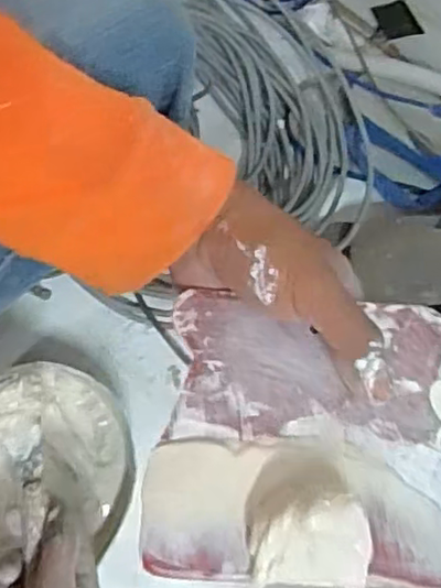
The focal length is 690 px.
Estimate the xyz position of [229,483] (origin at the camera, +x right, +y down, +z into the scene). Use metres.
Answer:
(0.003, 0.078, 0.324)

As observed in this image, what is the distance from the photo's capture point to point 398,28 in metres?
0.702

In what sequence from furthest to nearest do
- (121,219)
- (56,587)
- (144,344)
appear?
(144,344) → (56,587) → (121,219)

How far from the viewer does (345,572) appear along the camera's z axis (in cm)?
31.7

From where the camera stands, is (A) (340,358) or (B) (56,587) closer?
(A) (340,358)

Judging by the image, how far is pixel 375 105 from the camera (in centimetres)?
67.4

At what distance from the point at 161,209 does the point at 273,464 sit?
0.398 feet

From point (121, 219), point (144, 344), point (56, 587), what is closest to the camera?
point (121, 219)

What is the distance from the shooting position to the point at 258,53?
68.0 cm

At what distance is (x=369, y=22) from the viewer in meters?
0.709

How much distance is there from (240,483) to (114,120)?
0.545ft

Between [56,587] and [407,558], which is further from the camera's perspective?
[56,587]

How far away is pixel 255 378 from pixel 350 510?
6.7cm

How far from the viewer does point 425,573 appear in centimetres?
33.0

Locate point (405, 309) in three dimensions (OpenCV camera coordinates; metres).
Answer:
(0.093, 0.005, 0.372)

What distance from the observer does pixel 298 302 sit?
1.103 feet

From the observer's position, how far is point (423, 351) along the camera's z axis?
14.39 inches

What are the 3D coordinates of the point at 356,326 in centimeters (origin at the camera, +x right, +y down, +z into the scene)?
(6.0, 1.2, 33.1)

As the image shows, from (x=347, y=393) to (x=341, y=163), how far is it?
40.9 centimetres

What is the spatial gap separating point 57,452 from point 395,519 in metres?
0.393

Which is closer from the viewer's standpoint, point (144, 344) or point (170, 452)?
point (170, 452)

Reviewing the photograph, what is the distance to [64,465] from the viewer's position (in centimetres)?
65.7

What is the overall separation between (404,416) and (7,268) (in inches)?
8.07
